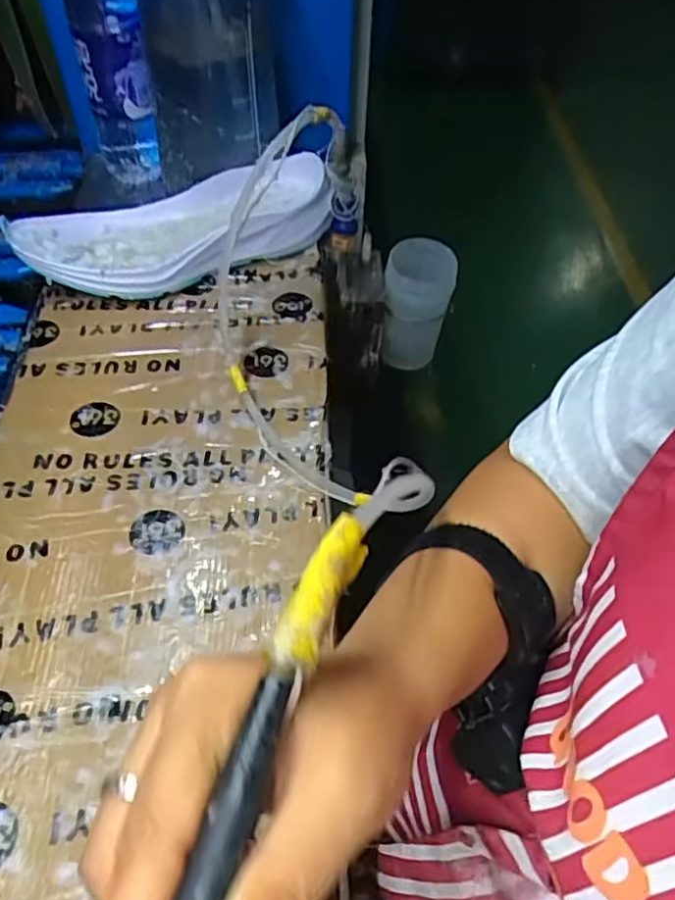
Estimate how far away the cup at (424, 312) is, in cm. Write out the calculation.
Endpoints: (422, 237), (412, 371)
Actual size ≈ 14.9 cm
Size in the image = sqrt((422 - 412)^2 + (371 - 237)^2) = 134 px
Focal length ≈ 660 px
Distance = focal length * actual size / size in the image = 660 * 14.9 / 134 = 73.4 cm
